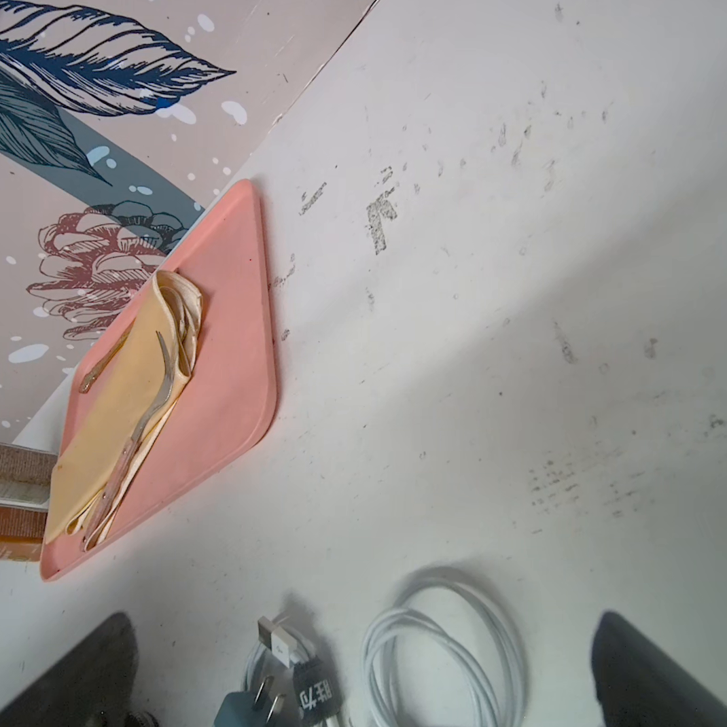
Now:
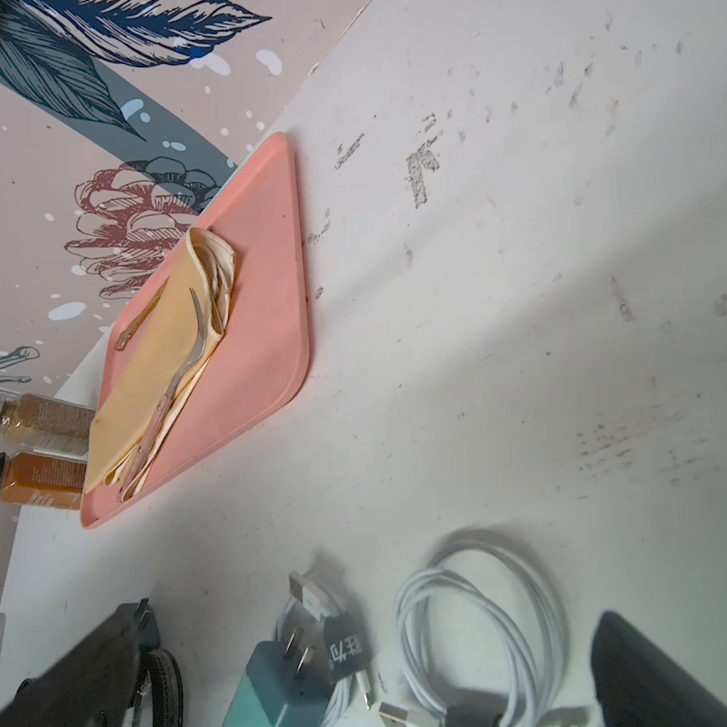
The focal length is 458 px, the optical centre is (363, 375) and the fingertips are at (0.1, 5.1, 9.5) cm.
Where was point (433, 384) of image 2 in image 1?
[396, 424]
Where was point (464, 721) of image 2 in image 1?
out of view
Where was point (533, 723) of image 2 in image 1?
out of view
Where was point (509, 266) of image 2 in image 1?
[463, 311]
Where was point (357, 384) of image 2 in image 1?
[323, 425]
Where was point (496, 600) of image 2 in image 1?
[458, 637]
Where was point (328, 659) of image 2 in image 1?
[298, 707]
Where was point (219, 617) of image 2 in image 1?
[186, 669]
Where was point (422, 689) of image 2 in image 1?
out of view
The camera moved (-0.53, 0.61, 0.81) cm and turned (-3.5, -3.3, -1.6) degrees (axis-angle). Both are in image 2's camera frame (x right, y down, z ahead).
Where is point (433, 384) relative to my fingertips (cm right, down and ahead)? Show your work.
Same point in image 1: (396, 424)
Lens distortion: small, but non-square pixels can throw off triangulation
Depth ≈ 24.3 cm
Right of the camera = (x - centre x) × depth / focal length = (433 - 363) × 24.3 / 458 = 3.7 cm
Down from the camera = (y - centre y) × depth / focal length = (384 - 375) × 24.3 / 458 = 0.5 cm
From the fingertips = (right, down, depth) - fingertips = (3.7, 0.5, 24.3) - (0.1, 5.1, 9.5) = (3.6, -4.6, 14.8) cm
If I closed now, would that point be between the fingertips? no
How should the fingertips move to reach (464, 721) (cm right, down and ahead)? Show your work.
Same point in image 1: out of view, so can't triangulate
Depth ≈ 17.6 cm
Right of the camera ≈ 3.9 cm
Down from the camera ≈ 12.4 cm
From the fingertips = (right, down, depth) - fingertips = (3.9, 12.4, 17.6) - (0.1, 5.1, 9.5) = (3.8, 7.3, 8.1) cm
If I closed now, would that point be between the fingertips? no
